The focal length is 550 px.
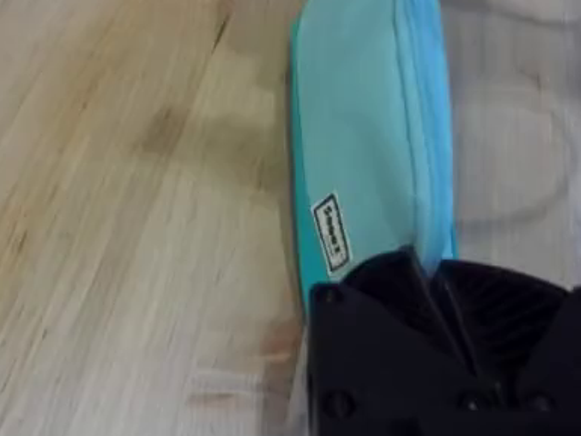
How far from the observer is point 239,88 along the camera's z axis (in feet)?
1.095

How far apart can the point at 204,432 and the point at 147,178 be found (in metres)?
0.135

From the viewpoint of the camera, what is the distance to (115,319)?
0.861 feet

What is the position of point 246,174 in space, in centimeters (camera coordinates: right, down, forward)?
(-2.4, -2.4, 30.5)

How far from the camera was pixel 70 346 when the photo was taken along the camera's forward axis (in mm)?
255

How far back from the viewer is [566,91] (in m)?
0.359

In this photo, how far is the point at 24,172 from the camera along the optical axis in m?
0.295

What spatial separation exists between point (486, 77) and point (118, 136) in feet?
0.768

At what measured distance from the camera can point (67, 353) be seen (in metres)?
0.253

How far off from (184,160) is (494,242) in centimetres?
17.6

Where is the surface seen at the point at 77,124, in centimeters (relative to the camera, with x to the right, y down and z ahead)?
(-11.9, -5.3, 31.2)

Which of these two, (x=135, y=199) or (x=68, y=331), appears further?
(x=135, y=199)

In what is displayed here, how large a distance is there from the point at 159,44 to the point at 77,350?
7.57 inches

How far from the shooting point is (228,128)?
31.9 cm

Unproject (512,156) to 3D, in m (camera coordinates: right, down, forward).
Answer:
(0.134, -0.037, 0.329)

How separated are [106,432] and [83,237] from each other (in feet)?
0.313

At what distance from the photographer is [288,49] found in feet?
1.153

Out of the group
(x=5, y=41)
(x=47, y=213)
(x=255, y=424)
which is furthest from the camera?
(x=5, y=41)

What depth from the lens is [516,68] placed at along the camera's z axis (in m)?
0.364

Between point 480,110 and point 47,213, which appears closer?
point 47,213

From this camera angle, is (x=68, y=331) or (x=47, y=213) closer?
(x=68, y=331)

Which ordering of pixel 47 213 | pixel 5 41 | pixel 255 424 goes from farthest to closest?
pixel 5 41, pixel 47 213, pixel 255 424

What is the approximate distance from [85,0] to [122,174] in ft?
0.447
